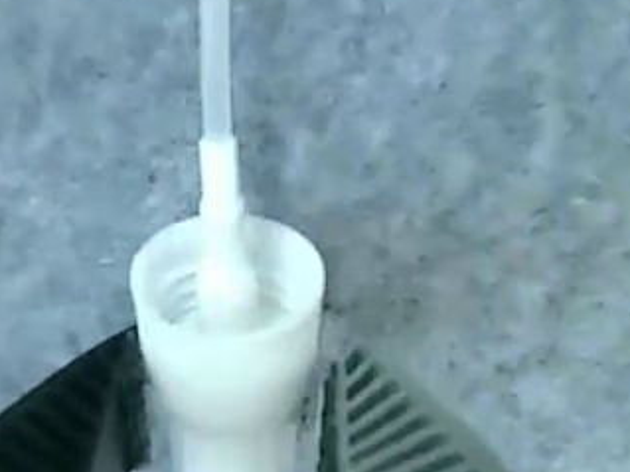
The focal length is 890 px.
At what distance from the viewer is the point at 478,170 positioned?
11.6 centimetres

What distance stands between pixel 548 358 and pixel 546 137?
1.50 inches

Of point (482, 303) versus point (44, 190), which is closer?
point (44, 190)

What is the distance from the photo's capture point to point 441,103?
0.110 meters

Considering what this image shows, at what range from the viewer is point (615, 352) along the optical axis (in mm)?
139

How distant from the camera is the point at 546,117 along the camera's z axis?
113 mm

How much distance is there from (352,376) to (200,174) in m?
0.033

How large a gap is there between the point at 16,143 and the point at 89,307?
1.04 inches

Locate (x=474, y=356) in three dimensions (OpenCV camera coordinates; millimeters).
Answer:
(23, 18, 135)

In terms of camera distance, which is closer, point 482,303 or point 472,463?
point 472,463

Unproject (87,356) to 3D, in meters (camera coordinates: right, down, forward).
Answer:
(-0.031, 0.016, 0.119)

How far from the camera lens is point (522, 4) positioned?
0.105 meters

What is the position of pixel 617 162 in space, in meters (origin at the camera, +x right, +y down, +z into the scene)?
(0.038, -0.009, 0.119)

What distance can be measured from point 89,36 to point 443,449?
6.1 centimetres

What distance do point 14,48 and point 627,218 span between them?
82 mm

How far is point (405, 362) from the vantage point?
0.436 ft

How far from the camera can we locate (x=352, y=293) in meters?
0.124

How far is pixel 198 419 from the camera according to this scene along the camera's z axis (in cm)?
11.5

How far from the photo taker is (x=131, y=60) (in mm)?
100

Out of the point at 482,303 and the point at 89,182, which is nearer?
the point at 89,182
